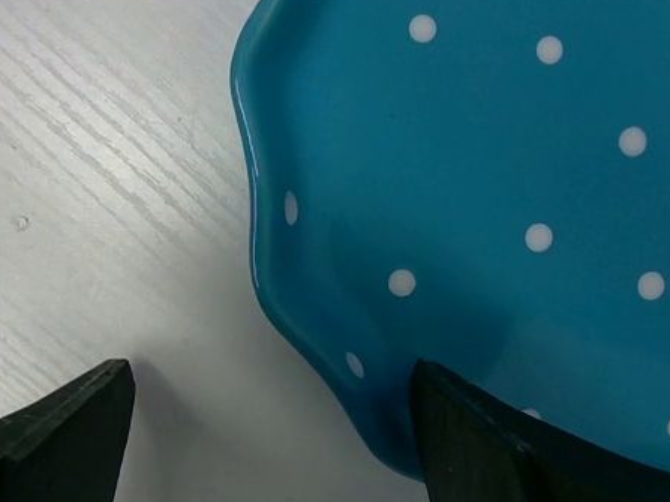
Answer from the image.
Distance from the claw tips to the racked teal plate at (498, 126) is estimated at 8.5 centimetres.
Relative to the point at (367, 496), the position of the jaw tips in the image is higher.
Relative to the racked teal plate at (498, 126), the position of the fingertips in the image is lower.
